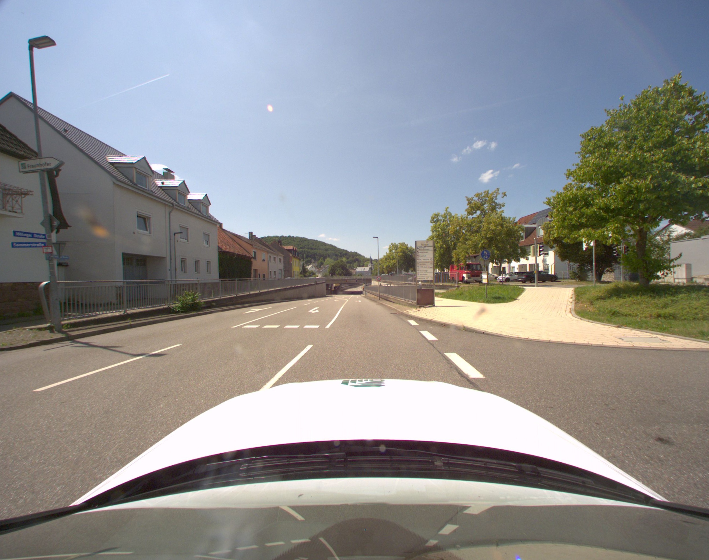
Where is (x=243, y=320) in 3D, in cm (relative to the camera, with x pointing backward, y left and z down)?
(-1148, 504, 181)

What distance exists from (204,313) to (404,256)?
37735mm

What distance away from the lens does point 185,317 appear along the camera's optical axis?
12.5 metres

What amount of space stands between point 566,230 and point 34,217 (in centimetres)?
2369

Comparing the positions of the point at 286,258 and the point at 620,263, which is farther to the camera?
the point at 286,258

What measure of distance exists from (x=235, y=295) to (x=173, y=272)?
6.41 m

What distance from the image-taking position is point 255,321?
36.6 ft

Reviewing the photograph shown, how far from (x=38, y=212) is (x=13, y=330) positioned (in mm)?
7456

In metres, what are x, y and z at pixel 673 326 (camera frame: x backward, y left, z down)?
(-6.47, -7.66, 1.16)

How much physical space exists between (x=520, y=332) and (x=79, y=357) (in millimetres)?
10724

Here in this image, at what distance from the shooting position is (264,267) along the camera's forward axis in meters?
48.0

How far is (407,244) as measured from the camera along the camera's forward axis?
49.0 meters

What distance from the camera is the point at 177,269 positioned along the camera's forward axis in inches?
896

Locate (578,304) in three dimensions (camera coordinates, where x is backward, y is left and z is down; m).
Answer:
(-11.58, -9.55, 1.11)

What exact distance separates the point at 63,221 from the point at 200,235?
1347 cm

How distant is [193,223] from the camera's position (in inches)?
997

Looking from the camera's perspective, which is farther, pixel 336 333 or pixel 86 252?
pixel 86 252

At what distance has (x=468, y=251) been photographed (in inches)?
932

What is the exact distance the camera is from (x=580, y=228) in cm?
1097

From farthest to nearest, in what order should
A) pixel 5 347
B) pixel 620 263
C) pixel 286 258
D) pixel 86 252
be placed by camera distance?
pixel 286 258, pixel 86 252, pixel 620 263, pixel 5 347

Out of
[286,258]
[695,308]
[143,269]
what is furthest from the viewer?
[286,258]

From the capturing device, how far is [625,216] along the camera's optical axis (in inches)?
426

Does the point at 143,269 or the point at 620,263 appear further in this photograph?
the point at 143,269
